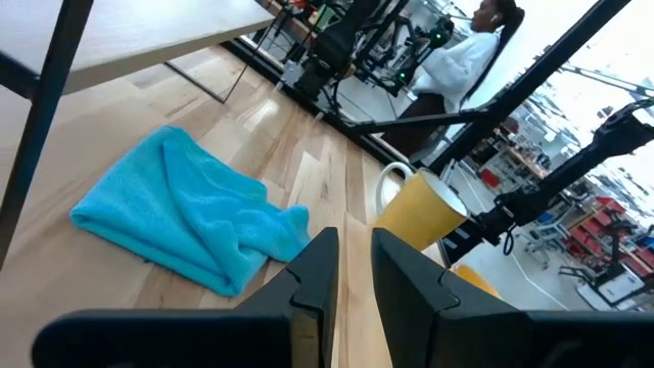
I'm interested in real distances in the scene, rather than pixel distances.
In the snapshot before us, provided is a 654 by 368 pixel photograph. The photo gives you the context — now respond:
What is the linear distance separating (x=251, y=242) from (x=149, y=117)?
201 millimetres

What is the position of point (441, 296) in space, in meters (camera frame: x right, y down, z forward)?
(0.021, 0.021, 0.063)

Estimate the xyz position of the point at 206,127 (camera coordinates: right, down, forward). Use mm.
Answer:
(-160, -78, 431)

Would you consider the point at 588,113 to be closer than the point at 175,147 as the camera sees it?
No

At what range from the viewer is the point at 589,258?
399.5cm

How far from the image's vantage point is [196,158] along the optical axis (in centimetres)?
34.3

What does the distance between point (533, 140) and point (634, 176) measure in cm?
111.6

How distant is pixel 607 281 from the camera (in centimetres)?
386.2

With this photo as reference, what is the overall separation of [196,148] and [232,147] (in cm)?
8.3

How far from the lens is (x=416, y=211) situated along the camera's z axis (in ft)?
1.513

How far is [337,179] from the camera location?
572 millimetres

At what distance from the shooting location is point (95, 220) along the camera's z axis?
0.767 ft

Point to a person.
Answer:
(460, 51)

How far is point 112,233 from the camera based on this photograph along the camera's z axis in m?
0.240

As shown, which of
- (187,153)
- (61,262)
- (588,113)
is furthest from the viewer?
(588,113)

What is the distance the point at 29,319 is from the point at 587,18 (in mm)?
867

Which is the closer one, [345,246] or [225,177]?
[225,177]

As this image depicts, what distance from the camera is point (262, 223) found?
321 mm
